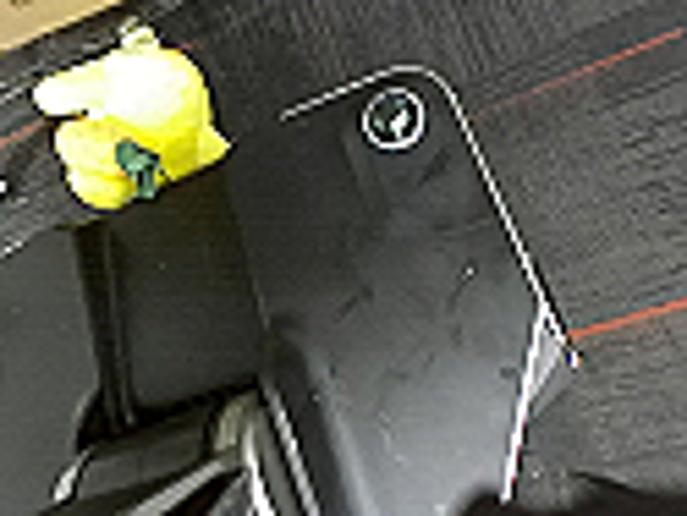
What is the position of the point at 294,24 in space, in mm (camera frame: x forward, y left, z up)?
(765, 79, 373)

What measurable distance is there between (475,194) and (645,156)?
38.2cm

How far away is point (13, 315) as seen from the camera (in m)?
0.527

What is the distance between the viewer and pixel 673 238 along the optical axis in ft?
2.073

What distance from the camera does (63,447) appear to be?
48.1 cm

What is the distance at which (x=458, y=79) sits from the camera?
0.702 m

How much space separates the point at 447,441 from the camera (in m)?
0.389

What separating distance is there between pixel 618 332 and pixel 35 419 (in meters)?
0.713

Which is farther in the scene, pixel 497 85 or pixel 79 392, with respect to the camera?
pixel 497 85

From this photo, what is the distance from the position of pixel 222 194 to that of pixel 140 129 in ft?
0.594

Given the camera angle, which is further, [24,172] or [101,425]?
[24,172]

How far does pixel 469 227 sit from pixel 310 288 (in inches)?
5.87

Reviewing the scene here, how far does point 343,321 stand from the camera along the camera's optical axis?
0.423 m

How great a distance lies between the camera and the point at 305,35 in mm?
760

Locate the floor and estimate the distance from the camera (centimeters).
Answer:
(667, 194), 63.5 centimeters

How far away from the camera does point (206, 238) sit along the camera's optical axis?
51.8 centimetres

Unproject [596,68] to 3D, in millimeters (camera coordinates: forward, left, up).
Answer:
(659, -343, 258)
